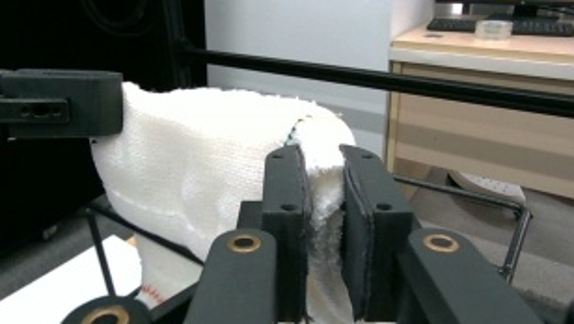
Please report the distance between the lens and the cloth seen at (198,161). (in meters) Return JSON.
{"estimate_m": 0.158}
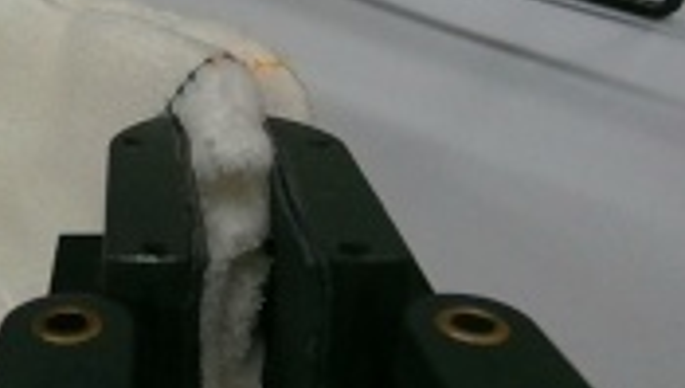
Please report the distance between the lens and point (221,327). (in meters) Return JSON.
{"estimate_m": 0.094}
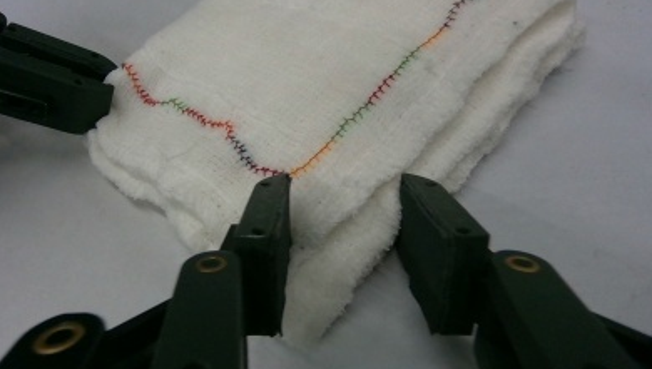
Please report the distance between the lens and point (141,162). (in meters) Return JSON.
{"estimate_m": 0.128}
